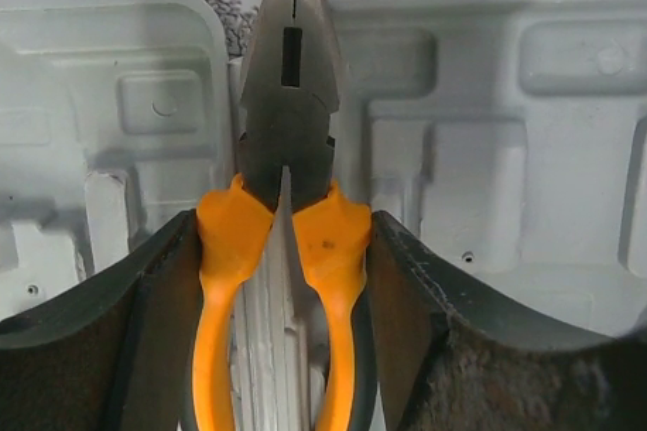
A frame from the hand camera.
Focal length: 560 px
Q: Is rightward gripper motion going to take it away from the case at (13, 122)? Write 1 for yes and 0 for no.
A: 1
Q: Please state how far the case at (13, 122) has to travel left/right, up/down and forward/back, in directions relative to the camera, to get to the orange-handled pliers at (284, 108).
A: 3 inches to the right / 0 inches up / 2 inches back
